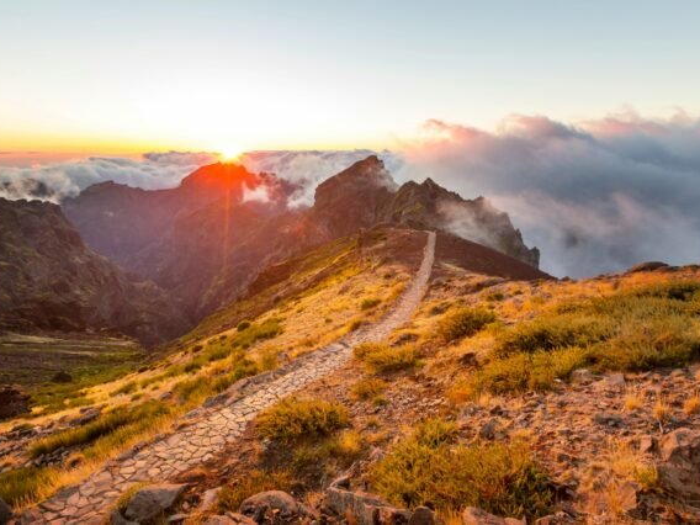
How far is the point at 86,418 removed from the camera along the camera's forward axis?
2073cm

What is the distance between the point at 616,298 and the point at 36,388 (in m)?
88.8

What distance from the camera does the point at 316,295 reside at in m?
45.9

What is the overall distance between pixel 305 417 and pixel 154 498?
4065 mm

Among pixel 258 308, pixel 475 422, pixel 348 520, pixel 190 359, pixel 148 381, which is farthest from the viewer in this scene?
pixel 258 308

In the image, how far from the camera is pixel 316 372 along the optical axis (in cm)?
1705

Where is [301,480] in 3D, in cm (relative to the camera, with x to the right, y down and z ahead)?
(-110, 495, 917)

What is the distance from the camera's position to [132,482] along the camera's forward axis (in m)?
9.81

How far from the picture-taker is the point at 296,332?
89.8 feet

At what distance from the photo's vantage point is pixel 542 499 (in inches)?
253

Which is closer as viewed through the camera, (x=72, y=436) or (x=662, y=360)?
(x=662, y=360)

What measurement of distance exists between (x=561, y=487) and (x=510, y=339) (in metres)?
7.33

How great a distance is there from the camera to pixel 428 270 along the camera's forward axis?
148ft

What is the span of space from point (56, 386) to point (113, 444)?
7771 cm

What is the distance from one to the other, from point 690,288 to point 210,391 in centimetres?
2182

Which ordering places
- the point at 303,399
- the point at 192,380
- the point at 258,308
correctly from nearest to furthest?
the point at 303,399, the point at 192,380, the point at 258,308

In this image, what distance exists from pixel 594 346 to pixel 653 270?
2061cm

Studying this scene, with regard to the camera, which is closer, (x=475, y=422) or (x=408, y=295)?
(x=475, y=422)

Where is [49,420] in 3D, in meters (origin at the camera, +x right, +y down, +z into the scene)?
(-17.72, 9.40, 24.03)

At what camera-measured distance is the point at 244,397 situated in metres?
14.7

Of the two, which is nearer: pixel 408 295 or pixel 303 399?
pixel 303 399

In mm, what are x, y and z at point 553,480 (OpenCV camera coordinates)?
(3544, 3787, 6972)

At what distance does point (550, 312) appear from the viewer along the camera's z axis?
17382 mm
